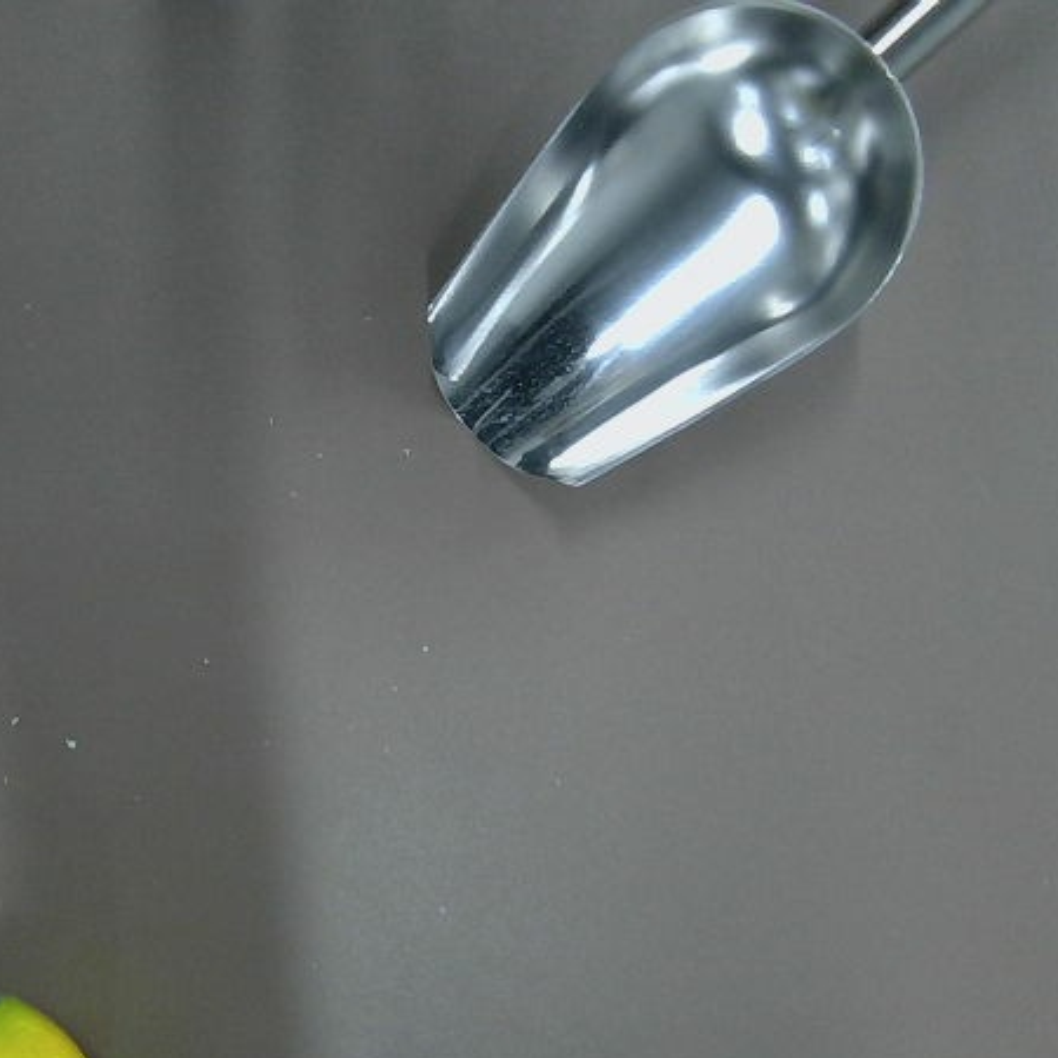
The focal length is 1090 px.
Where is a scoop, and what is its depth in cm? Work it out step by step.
Location: (694, 226)
Edge pixels: (596, 85), (840, 330)
Span in pixels = √((840 - 596)² + (330 - 85)²) = 346 px
Physical span ≈ 9.6 cm
Distance = focal length × physical span / span in pixels = 1090 × 9.6 / 346 = 30.2 cm
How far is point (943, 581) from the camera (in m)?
0.345
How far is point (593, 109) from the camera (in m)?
0.301
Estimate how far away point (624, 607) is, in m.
0.346
